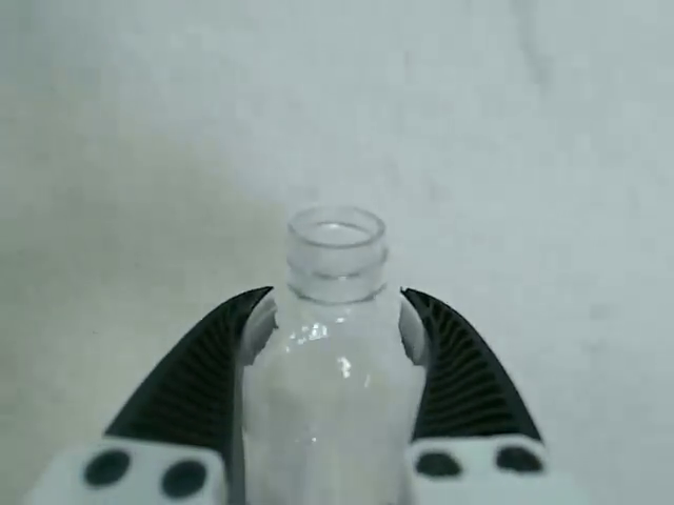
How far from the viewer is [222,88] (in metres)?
0.168

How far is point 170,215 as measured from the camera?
181 millimetres

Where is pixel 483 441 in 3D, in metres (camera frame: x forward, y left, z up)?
(0.081, -0.023, -0.032)

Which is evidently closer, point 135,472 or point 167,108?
point 135,472

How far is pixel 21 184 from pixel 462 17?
0.564 ft

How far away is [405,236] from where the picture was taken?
0.594ft

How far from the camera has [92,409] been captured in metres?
0.203

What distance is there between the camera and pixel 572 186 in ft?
0.582

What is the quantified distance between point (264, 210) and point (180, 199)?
0.105ft

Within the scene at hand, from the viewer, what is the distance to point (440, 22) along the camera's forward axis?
0.162m

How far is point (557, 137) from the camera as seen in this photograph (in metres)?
0.173

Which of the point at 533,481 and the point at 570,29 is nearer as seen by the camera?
the point at 533,481

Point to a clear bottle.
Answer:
(335, 348)

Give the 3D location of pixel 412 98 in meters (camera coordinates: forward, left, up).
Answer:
(0.169, -0.023, 0.055)

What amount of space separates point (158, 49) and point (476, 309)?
15.1 centimetres

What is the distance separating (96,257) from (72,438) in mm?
85

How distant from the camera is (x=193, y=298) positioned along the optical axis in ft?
0.617

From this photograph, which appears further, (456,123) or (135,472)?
(456,123)
